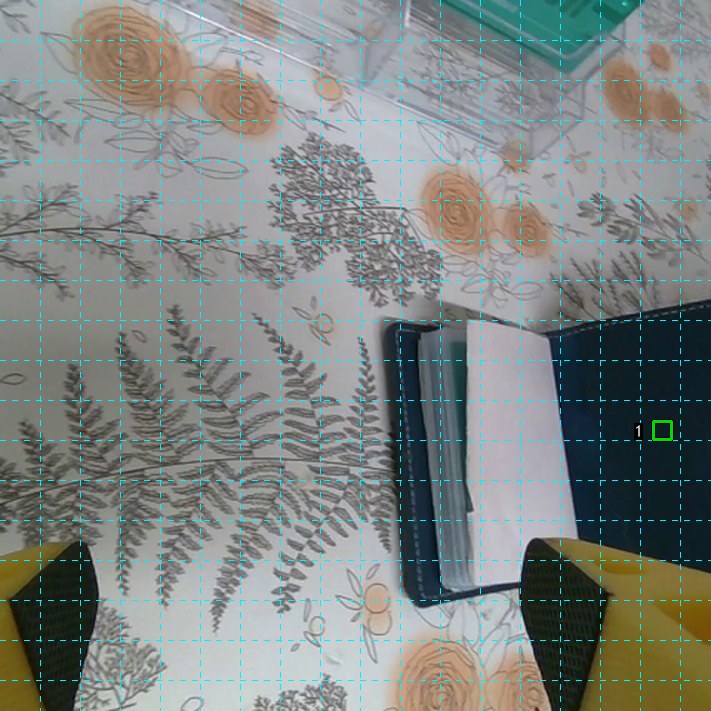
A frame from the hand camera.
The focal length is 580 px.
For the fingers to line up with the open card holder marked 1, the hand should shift 13.4 centimetres to the right.
